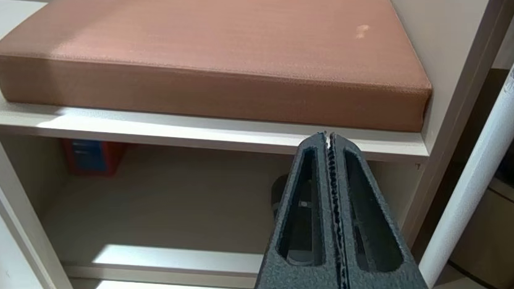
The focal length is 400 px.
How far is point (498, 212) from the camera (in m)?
0.811
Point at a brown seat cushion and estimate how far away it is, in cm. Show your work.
Position in the image: (147, 41)
Edges: (10, 31), (419, 62)
Size in the image = sqrt((419 - 10)**2 + (62 - 31)**2) = 410 px
Real size ~ 66.0 cm
Depth = focal length * real size / size in the image = 400 * 66.0 / 410 = 64.4 cm
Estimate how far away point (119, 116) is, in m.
0.634
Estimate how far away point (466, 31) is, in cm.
51.8
